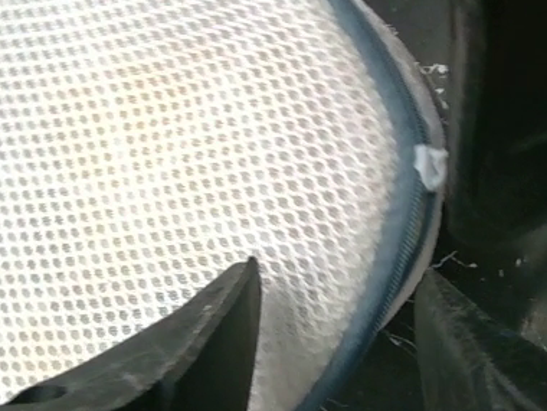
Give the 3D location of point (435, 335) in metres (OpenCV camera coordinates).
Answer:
(0.030, 0.024, 0.111)

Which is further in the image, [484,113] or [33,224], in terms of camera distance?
[33,224]

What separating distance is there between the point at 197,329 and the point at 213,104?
7.8 cm

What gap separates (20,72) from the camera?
190mm

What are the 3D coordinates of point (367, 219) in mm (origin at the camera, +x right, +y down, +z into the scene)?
(22, 3, 145)

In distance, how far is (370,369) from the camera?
253 mm

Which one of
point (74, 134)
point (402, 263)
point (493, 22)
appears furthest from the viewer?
point (74, 134)

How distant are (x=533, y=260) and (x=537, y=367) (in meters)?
0.158

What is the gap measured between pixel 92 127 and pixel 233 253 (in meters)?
0.058

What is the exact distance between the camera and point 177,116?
0.171m

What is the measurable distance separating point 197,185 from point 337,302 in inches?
1.92

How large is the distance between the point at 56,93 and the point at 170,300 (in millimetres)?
71

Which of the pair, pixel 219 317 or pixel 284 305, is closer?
pixel 219 317

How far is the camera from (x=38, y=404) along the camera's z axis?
73 mm

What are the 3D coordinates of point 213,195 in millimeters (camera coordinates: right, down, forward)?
(-15, -3, 163)

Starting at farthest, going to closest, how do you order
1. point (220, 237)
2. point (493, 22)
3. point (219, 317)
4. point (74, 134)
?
point (74, 134)
point (220, 237)
point (219, 317)
point (493, 22)

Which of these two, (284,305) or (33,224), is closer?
(284,305)

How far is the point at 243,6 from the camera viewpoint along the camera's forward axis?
0.545 ft

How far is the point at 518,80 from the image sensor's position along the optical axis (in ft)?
0.337

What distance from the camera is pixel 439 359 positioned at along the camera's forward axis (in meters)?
0.105

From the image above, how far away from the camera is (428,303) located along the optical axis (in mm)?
123

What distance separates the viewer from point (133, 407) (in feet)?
0.235
